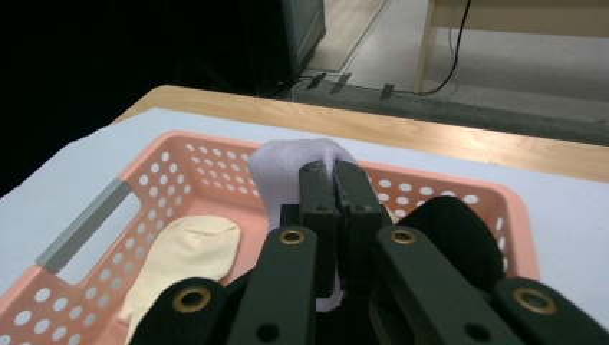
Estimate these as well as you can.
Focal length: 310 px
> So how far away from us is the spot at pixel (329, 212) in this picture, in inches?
It's about 3.1 in away.
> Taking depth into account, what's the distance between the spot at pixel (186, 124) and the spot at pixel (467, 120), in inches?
approx 49.1 in
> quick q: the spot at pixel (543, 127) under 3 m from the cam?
yes
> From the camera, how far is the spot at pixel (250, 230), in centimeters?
I'd say 30.0 cm.
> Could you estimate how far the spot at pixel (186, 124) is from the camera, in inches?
17.3 in.
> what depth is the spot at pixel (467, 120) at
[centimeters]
Approximately 132.6 cm.
